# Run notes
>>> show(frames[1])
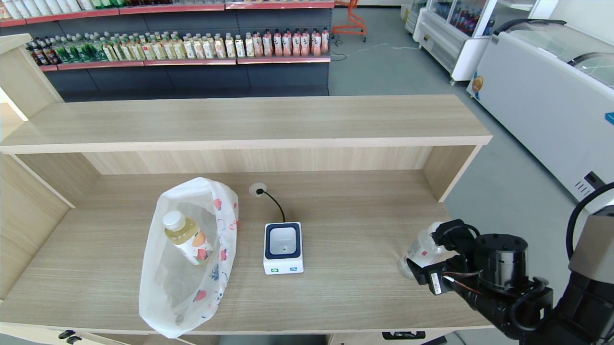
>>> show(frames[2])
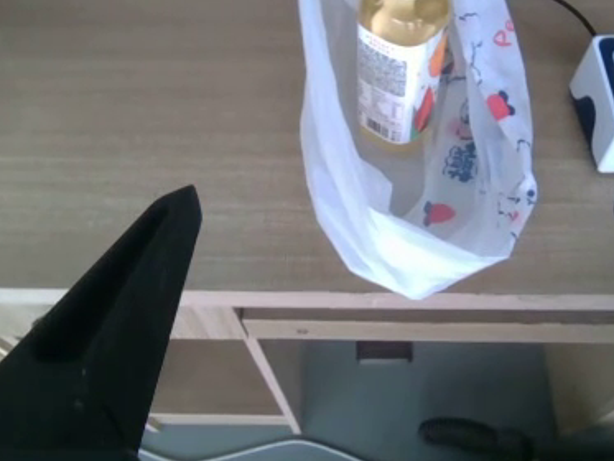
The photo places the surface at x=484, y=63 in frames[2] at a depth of 18.0 inches.
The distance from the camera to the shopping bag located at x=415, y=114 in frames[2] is 17.8 inches.
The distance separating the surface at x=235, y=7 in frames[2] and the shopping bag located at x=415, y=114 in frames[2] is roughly 11.5 inches.
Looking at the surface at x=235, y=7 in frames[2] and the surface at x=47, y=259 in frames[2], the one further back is the surface at x=235, y=7 in frames[2].
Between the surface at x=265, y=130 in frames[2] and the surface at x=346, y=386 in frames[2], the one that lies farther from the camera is the surface at x=346, y=386 in frames[2].
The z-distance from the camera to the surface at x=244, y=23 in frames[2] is 24.0 inches.
